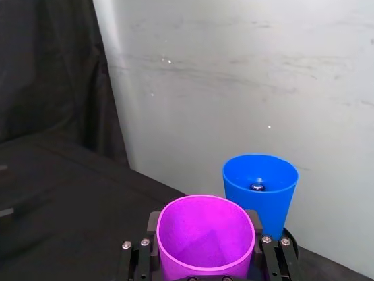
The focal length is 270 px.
The photo places the purple cup near (203, 238) at a depth of 16.9 cm.
The photo places the surface at (126, 55) at a depth of 89.5 cm.
The Euclidean distance from the surface at (127, 79) to the purple cup near (203, 238) measures 84.8 cm.
Of the surface at (10, 276) and the surface at (127, 79), the more distant from the viewpoint is the surface at (127, 79).
The camera sees the surface at (193, 102) at a depth of 79.0 cm.
The distance between the camera and the surface at (240, 135) comes out to 73.0 cm.
The photo places the surface at (183, 250) at a depth of 16.9 cm.
The surface at (251, 126) lies at roughly 69.5 cm from the camera.
